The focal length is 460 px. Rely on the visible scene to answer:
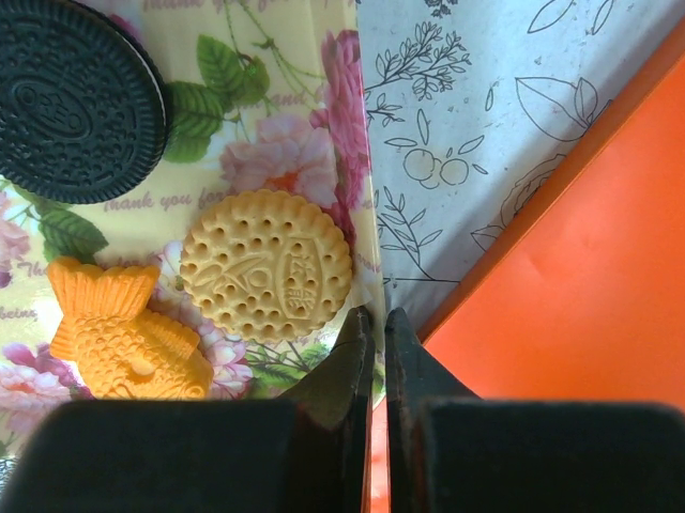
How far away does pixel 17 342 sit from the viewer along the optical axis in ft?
0.526

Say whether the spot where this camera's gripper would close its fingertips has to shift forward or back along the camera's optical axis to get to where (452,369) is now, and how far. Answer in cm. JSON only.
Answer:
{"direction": "forward", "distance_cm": 1.9}

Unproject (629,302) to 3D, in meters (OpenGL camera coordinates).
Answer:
(0.100, -0.016, -0.151)

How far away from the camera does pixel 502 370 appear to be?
0.167 meters

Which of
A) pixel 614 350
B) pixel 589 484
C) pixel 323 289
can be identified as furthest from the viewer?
pixel 614 350

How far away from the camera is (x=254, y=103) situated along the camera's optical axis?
4.79 inches

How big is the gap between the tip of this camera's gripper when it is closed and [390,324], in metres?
0.023

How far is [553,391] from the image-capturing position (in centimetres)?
17.3

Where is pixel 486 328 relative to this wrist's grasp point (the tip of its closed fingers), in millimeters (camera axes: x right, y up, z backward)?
(38, -5, -10)

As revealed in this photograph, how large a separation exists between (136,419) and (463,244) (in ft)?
0.401

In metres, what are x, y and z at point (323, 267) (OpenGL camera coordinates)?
(-0.005, -0.003, -0.133)

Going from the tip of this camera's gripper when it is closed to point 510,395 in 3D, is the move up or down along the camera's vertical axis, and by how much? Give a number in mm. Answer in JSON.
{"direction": "down", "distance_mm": 34}

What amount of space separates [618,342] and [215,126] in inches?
6.03

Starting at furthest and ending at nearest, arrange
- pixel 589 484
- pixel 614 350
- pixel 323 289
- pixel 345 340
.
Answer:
pixel 614 350 → pixel 323 289 → pixel 345 340 → pixel 589 484

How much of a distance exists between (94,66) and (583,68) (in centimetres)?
11.9

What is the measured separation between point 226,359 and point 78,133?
0.278ft

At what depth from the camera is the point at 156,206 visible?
136 millimetres

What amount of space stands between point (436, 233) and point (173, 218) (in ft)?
0.254

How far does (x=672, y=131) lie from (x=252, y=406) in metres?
0.141

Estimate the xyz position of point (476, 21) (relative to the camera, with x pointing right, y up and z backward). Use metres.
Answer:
(0.034, 0.059, -0.113)

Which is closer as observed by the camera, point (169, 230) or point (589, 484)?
point (589, 484)

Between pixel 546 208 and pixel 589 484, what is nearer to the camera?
pixel 589 484

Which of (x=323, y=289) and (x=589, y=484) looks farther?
(x=323, y=289)

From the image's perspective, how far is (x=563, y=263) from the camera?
145 mm

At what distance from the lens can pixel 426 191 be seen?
5.33 inches

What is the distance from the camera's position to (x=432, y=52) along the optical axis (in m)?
0.117

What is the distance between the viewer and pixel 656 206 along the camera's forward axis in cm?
13.4
